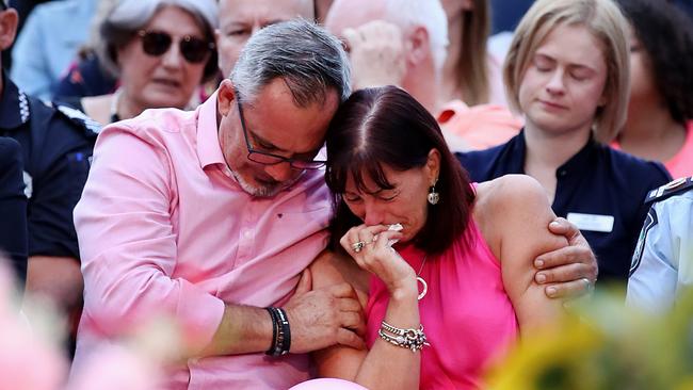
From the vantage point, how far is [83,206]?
5.64 m

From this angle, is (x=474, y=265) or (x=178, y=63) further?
(x=178, y=63)

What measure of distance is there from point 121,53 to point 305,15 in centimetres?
135

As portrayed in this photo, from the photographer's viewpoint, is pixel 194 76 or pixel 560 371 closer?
pixel 560 371

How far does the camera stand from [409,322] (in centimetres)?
546

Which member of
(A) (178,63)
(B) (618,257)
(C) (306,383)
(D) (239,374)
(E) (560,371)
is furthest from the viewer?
(A) (178,63)

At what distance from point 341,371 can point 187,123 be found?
32.2 inches

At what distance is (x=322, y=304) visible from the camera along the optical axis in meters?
5.68

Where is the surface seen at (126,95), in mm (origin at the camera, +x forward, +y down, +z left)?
(9172, -412, 910)

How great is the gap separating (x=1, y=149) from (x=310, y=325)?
90 cm

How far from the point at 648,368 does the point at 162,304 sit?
3.64 m

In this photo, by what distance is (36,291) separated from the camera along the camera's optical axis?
21.2 feet

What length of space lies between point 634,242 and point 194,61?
2604mm

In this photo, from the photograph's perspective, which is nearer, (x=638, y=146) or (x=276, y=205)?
(x=276, y=205)

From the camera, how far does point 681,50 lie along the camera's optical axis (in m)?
8.98

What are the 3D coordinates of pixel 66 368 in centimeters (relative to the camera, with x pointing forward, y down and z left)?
(206, 16, 26)

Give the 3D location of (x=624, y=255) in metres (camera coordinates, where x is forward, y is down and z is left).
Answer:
(7.01, 0.19, -0.88)

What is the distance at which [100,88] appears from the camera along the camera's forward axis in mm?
10922

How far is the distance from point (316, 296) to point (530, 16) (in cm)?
228

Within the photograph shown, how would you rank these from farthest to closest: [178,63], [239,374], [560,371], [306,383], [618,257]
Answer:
[178,63], [618,257], [239,374], [306,383], [560,371]

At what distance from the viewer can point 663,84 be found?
29.8 feet

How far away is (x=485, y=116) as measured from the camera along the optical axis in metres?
8.66

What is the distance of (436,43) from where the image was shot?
338 inches
